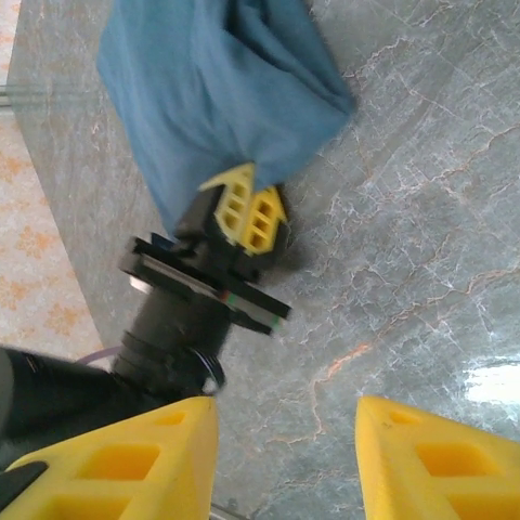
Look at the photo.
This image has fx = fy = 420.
how much sideways and how much vertical for the gripper to target the blue cloth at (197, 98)
Answer in centimeters. A rough figure will do.
left by 6 cm, up by 4 cm
How far away does the blue cloth sit from the point where this was shot in centimeters? A rough figure will do.
about 29 cm
